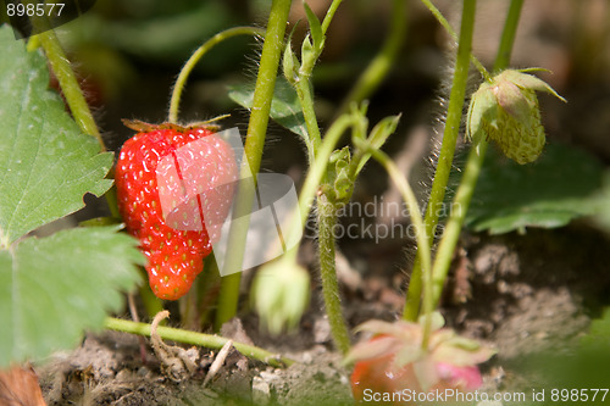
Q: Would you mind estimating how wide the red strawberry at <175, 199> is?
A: 1 inch
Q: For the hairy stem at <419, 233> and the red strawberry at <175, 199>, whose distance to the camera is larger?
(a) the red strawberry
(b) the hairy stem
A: (a) the red strawberry
